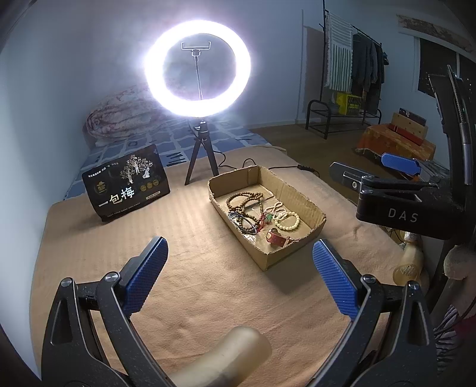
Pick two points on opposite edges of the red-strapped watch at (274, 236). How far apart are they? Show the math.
Physical size: about 4.4 cm
Opposite edges: (267, 232), (287, 244)
Size in pixels = sqrt((287 - 267)^2 + (244 - 232)^2) = 23 px
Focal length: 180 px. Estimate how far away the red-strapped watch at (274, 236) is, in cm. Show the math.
Distance = focal length * physical size / size in pixels = 180 * 4.4 / 23 = 34.4 cm
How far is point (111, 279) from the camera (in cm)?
6.4
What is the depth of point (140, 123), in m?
1.021
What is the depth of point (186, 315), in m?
0.252
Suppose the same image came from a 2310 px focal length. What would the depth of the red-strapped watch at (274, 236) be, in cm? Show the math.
Distance = focal length * physical size / size in pixels = 2310 * 4.4 / 23 = 441.9 cm
